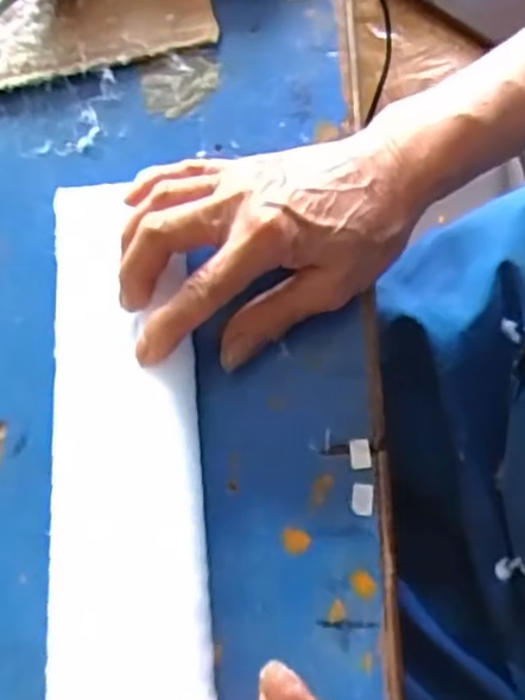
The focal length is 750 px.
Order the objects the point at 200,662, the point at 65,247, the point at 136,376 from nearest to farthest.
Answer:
the point at 200,662 → the point at 136,376 → the point at 65,247

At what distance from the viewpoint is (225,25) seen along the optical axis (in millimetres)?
399

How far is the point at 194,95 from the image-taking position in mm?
389

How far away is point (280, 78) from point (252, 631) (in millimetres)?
265

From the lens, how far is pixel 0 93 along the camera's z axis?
1.329 feet

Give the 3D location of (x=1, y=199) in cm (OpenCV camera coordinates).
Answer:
(-13.3, -7.8, 39.2)

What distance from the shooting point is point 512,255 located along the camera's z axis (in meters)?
0.382

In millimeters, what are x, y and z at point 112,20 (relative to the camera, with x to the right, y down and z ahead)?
(-81, -180, 400)

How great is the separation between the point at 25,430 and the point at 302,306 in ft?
0.450

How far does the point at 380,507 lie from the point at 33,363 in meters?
0.172

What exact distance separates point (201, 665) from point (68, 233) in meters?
0.203

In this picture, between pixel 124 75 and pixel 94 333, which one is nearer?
pixel 94 333

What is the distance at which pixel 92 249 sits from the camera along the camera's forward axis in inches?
14.30

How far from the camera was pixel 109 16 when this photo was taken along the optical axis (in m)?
0.401

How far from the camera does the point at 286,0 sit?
1.319 ft

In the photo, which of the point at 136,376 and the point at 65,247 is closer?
the point at 136,376

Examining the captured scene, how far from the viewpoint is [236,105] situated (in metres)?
0.384

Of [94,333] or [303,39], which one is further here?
[303,39]

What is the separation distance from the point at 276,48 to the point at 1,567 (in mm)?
283

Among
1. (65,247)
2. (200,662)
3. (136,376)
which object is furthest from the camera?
(65,247)

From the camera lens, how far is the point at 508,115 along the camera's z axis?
1.020ft

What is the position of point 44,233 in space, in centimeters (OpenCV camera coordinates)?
(-10.7, -5.9, 37.8)

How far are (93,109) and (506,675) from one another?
351 millimetres
